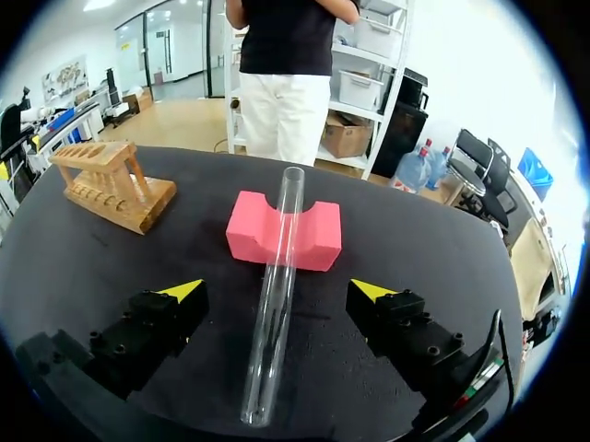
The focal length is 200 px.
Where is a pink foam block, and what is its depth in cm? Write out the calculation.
Pixel: (318, 243)
Endpoints: (227, 224), (341, 239)
Size in pixels = sqrt((341 - 227)**2 + (239 - 224)**2) = 115 px
True size ~ 7.8 cm
Distance = focal length * true size / size in pixels = 200 * 7.8 / 115 = 13.6 cm
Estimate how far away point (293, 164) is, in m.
0.25
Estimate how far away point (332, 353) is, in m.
0.11
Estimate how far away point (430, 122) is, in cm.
127.4
